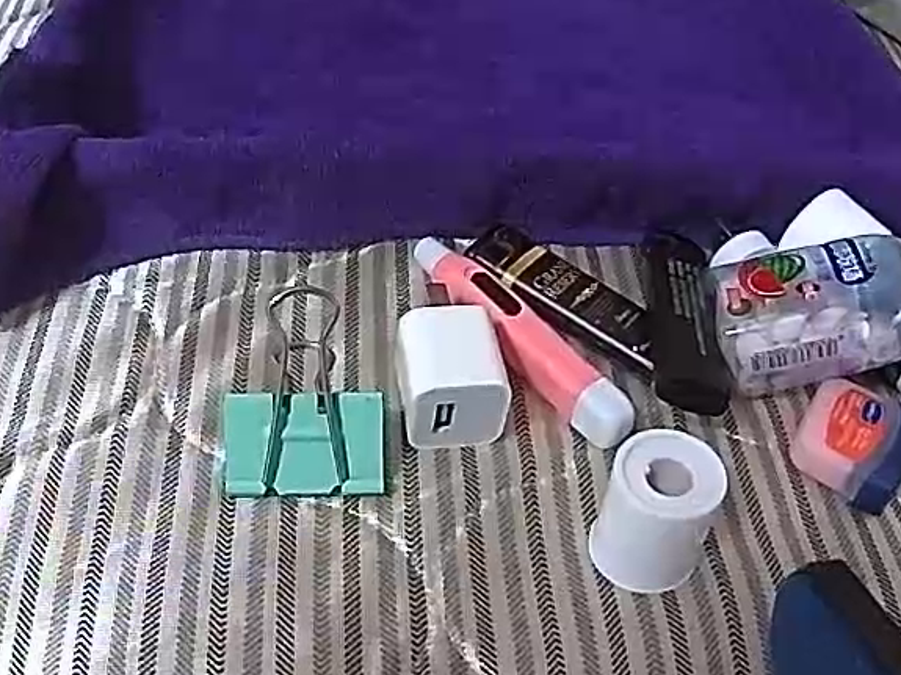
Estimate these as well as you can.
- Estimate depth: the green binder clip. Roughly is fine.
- around 10in
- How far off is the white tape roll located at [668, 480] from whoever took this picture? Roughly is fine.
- around 9in
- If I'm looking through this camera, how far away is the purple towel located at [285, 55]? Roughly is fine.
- around 15in
